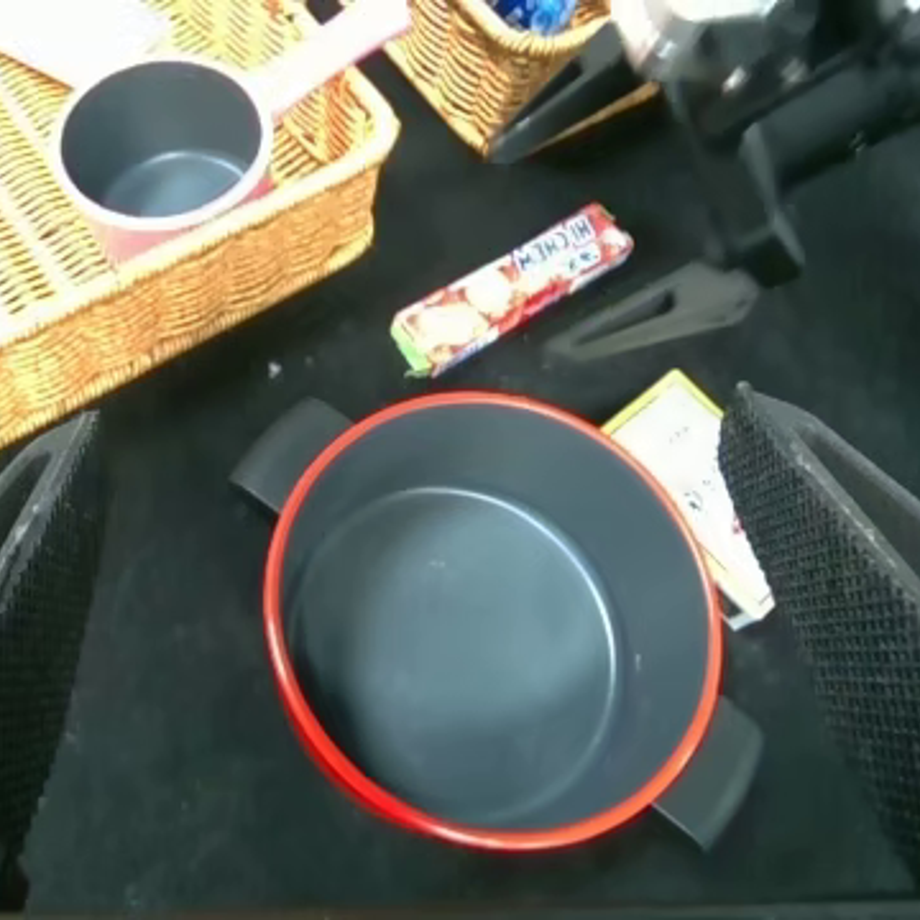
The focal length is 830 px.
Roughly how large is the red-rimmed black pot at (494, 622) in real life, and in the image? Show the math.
True size: about 14.5 cm
Edges: (485, 394), (510, 849)
Size in the image = sqrt((510 - 485)^2 + (849 - 394)^2) = 456 px
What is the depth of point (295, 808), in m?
0.29
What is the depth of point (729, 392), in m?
0.38
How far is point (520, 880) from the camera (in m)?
0.28
